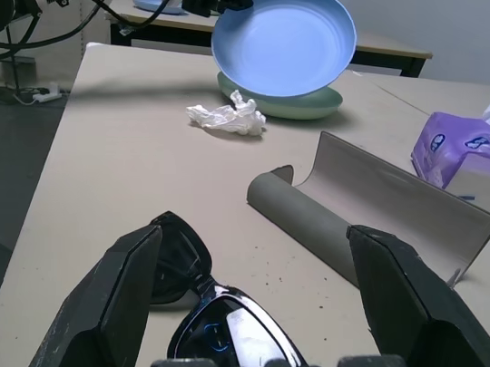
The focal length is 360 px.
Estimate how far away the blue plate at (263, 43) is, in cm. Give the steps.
Real size ≈ 18.6 cm
Edges: (212, 43), (355, 43)
Size in the image = 355 - 212 = 143 px
Depth = focal length · real size / size in the image = 360 · 18.6 / 143 = 46.8 cm
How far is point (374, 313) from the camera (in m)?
0.103
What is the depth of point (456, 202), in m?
0.254
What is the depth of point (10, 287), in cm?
18.5
